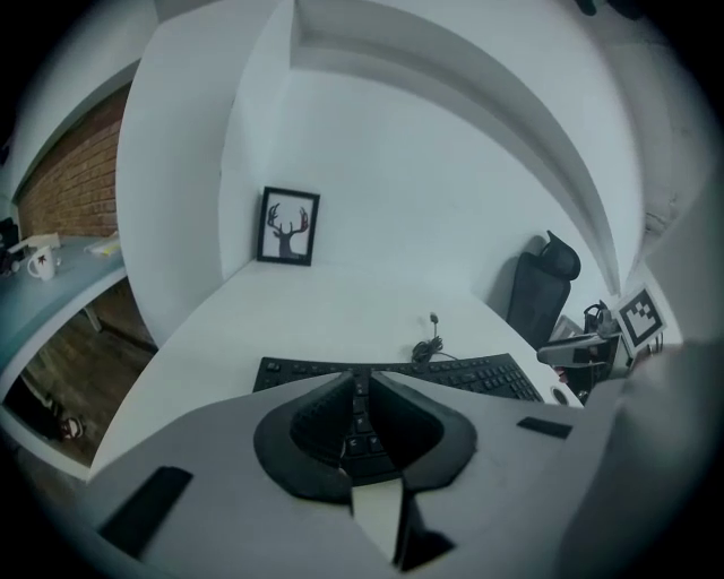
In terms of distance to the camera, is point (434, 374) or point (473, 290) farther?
point (473, 290)

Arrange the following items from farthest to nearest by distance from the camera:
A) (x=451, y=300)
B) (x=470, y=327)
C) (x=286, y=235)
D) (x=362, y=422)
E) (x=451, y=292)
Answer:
1. (x=451, y=292)
2. (x=451, y=300)
3. (x=286, y=235)
4. (x=470, y=327)
5. (x=362, y=422)

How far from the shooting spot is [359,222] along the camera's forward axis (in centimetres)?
47.8

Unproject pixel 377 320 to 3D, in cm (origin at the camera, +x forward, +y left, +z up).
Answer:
(32.3, -2.8, -6.4)

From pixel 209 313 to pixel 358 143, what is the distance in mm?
511

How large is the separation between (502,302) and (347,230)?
834 mm

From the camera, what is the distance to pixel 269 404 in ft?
0.204

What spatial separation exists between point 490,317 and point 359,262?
0.460 metres

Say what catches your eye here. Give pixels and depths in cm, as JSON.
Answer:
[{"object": "keyboard", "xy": [476, 377], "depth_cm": 21.7}]

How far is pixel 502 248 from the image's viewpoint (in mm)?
580

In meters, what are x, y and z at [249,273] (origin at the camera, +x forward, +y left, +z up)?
(0.356, 0.264, 0.033)

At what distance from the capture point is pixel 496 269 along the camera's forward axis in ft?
2.052

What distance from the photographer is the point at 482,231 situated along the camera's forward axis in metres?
0.537

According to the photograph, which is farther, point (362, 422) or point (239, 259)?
point (239, 259)

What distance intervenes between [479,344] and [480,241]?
421 mm

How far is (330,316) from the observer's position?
30.1 centimetres

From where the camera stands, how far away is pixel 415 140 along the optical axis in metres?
0.384

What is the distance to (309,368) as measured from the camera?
17.9cm
